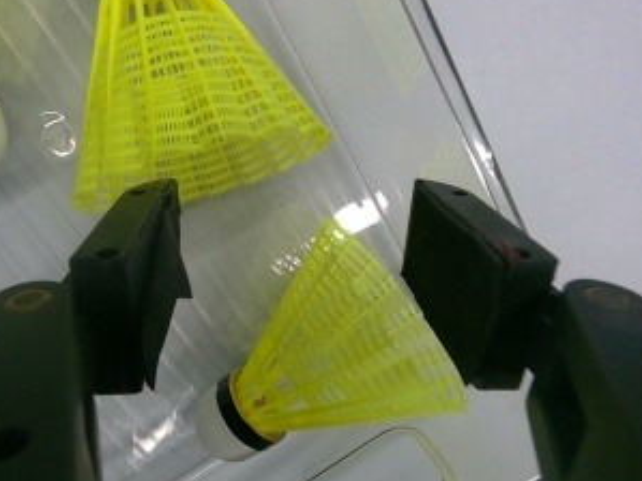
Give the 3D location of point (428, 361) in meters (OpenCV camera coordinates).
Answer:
(0.024, 0.028, 0.109)

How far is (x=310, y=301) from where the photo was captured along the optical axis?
0.126 metres

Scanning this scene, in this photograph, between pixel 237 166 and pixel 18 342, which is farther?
pixel 237 166

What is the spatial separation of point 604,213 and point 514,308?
0.146 meters

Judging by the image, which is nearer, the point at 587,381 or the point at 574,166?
the point at 587,381

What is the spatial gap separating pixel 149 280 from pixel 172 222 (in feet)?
0.069

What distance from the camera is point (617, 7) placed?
0.595 ft

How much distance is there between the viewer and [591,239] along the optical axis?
0.665 ft

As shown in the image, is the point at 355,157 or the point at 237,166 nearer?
the point at 237,166

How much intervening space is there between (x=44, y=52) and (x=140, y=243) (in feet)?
0.282

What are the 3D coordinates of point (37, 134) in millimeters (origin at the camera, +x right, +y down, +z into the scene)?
(-85, -32, 131)

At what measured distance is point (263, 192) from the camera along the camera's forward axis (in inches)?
6.15

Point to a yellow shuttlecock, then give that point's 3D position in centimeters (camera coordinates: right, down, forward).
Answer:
[340, 351], at (0.5, 2.8, 11.9)

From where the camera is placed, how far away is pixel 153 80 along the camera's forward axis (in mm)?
112

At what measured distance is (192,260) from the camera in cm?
15.3

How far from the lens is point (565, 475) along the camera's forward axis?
69mm

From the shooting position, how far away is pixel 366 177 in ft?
0.548

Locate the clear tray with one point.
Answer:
(449, 106)

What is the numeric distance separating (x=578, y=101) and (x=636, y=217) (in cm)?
5.8
